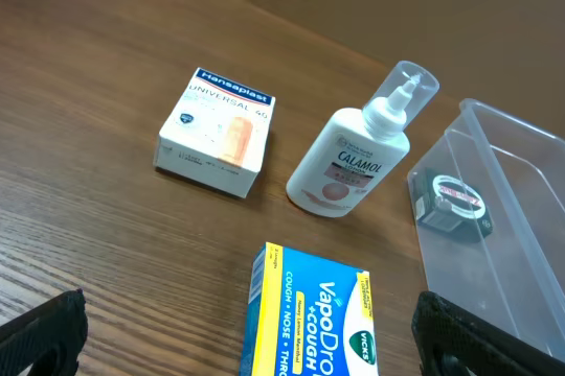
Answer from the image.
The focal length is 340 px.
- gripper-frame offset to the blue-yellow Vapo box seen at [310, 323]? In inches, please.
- It's 1.4 inches right, 3.5 inches down and 3.0 inches forward.
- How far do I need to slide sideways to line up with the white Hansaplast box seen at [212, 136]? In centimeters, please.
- Best guess: 3.0 centimeters left.
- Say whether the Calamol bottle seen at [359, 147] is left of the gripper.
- No
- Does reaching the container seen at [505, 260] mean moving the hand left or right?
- For the container seen at [505, 260], it's right.
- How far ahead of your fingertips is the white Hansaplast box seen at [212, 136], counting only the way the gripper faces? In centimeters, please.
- 18.4 centimeters along the approach axis.
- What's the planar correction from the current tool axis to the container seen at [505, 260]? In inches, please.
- To line the gripper up with the container seen at [505, 260] in its own frame, it should move 6.6 inches right and 2.7 inches down.
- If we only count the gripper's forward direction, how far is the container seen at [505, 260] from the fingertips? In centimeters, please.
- The container seen at [505, 260]: 10.8 centimeters.
